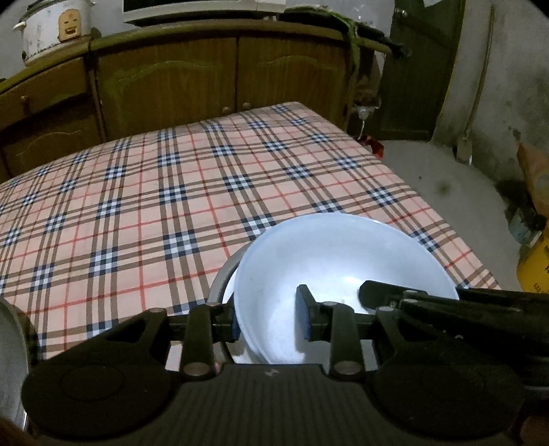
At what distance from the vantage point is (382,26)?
977mm

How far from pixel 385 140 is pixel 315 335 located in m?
1.932

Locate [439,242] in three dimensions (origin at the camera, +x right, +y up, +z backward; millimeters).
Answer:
(239, -12, -315)

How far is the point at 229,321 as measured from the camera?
0.103 metres

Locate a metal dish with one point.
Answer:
(10,343)

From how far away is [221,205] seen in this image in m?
0.342

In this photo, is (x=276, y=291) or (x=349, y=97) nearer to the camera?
(x=276, y=291)

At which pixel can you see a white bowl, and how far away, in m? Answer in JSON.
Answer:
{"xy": [336, 260], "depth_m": 0.176}

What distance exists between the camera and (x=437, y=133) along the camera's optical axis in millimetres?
1828

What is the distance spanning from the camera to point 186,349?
70 millimetres

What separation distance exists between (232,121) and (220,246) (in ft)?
1.209

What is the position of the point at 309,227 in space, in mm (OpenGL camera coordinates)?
(24, 4, -168)

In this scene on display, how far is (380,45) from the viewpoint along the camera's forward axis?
63.6cm

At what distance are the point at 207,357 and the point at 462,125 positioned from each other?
8.400ft

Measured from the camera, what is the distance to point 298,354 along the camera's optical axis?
139 mm

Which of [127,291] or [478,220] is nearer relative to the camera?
[127,291]

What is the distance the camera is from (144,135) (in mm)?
483

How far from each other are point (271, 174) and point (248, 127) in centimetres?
19.3

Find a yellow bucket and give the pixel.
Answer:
(535,270)

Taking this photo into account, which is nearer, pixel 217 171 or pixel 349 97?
pixel 217 171
